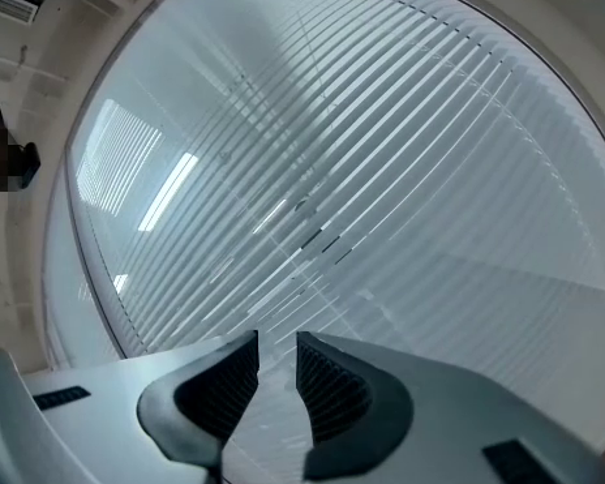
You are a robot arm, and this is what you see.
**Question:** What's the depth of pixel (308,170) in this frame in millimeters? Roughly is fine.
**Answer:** Somewhere near 245 millimetres.

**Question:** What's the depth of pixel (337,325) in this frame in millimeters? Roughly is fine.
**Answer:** Somewhere near 247 millimetres.

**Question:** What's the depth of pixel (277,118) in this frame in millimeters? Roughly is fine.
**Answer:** Somewhere near 250 millimetres.

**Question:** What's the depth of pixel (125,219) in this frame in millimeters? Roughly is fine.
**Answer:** Somewhere near 343 millimetres.

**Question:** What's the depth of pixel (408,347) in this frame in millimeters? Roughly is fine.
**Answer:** Somewhere near 226 millimetres.

